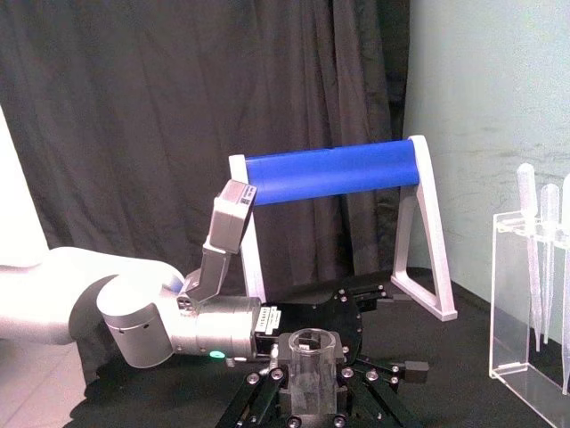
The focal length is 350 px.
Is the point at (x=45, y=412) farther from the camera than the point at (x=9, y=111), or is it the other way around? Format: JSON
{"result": "point at (x=45, y=412)"}
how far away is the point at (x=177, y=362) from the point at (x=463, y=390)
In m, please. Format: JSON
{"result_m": 0.372}
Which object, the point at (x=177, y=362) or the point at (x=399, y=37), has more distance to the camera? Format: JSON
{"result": "point at (x=399, y=37)"}
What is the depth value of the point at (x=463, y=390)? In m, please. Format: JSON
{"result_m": 0.385}
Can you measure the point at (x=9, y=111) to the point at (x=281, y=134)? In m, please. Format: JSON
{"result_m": 0.909}
